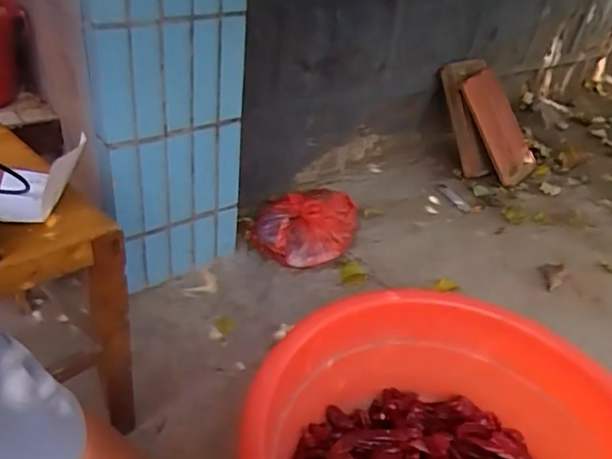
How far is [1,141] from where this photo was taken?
765mm

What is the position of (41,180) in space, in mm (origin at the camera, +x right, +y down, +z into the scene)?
(-333, -61, 671)

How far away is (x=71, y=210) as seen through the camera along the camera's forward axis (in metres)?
0.648

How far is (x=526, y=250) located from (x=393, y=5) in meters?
0.673

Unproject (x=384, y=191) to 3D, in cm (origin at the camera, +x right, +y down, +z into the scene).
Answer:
(22.5, -11.0, 152.9)

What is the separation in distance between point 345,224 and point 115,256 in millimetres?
698

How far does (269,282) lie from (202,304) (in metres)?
0.149

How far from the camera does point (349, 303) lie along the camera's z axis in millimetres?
873

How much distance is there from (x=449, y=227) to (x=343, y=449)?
72.4 cm

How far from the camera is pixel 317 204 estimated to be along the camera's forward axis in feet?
4.055

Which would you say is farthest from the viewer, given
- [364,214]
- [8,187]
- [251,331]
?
[364,214]

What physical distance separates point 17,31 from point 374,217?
2.973 feet

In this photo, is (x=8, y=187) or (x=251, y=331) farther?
(x=251, y=331)

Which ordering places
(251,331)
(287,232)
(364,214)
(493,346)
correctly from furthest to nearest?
(364,214)
(287,232)
(251,331)
(493,346)

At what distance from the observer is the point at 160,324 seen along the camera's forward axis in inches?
41.75

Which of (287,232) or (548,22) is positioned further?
(548,22)

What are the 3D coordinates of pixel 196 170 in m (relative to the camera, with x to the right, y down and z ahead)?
(-0.216, -0.116, 1.054)

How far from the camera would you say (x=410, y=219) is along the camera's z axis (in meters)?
1.379

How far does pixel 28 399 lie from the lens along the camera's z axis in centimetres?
27.7

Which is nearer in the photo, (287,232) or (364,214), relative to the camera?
(287,232)

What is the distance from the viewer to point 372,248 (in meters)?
1.294

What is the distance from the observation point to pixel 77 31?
967 millimetres

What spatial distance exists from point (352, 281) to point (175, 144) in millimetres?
491
